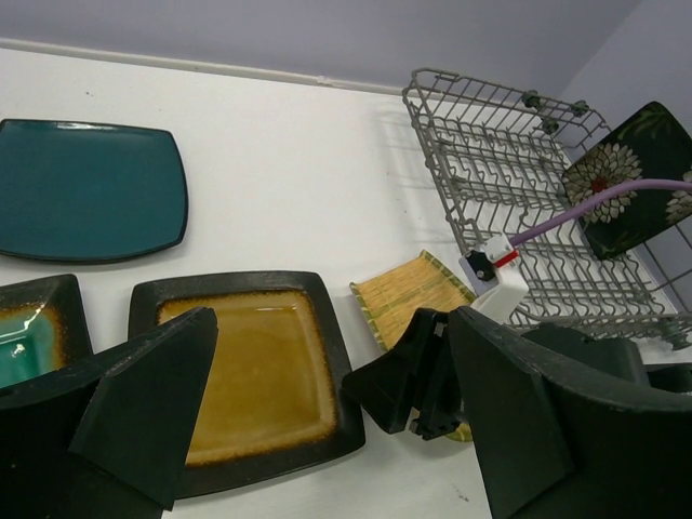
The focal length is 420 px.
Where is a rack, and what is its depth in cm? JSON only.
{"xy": [501, 145], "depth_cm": 78.7}
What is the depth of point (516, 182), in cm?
73.8
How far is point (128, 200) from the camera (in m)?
0.443
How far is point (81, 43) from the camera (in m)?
0.576
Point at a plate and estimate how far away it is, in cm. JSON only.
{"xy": [275, 416], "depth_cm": 38.7}
